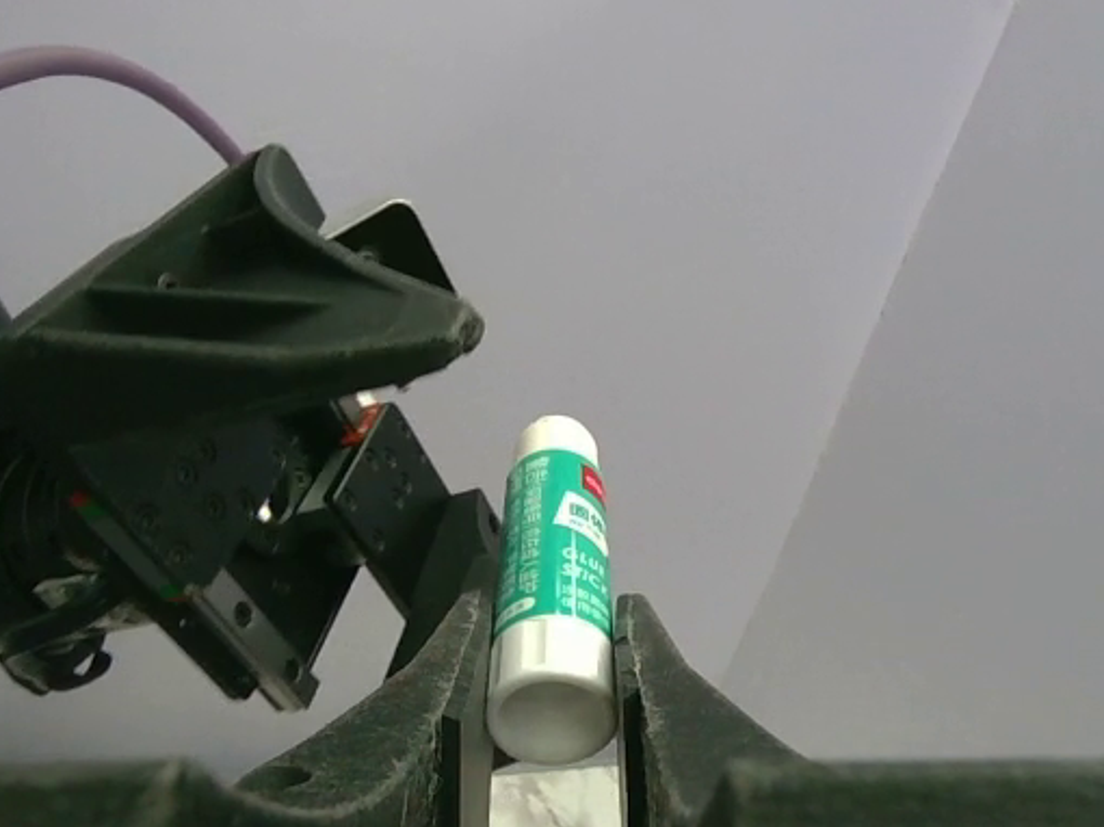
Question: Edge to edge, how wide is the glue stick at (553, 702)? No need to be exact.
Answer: 2 cm.

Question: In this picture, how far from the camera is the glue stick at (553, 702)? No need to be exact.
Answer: 12 cm.

